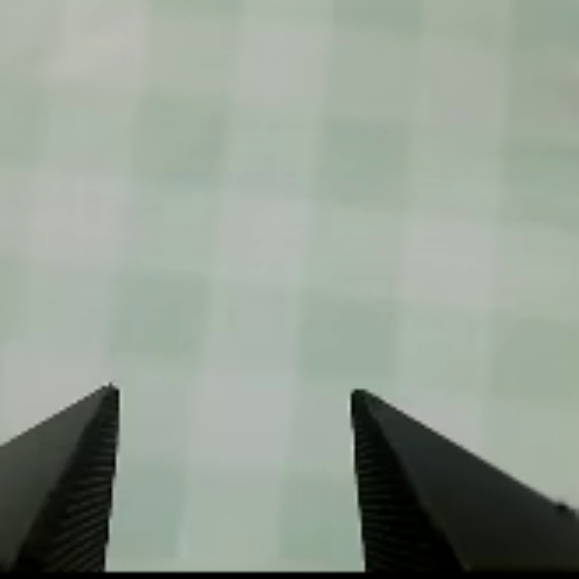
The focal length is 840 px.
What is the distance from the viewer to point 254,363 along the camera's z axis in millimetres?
336

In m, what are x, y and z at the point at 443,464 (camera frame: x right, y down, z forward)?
(0.017, 0.019, 0.094)

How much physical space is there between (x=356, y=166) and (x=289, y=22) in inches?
2.71

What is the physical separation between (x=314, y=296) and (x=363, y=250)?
28 mm

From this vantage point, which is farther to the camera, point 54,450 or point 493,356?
point 493,356

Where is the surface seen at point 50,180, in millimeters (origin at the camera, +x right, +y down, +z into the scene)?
(-98, -45, 342)

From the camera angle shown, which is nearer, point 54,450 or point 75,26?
point 54,450

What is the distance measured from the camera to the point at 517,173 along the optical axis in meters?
0.36

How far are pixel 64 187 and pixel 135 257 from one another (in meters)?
0.04

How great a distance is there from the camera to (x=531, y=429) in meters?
0.34

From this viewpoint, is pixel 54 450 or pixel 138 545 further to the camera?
pixel 138 545

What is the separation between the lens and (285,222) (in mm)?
345

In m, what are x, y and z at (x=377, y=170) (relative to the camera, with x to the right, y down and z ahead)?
(0.036, -0.049, 0.352)

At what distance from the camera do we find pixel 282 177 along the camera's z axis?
1.142ft

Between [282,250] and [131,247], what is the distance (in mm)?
61

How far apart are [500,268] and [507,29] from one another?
104mm

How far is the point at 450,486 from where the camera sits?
88mm

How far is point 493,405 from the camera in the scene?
1.117 ft

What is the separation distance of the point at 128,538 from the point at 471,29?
9.96 inches

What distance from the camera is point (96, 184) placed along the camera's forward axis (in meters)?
0.34

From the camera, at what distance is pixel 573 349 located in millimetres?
344
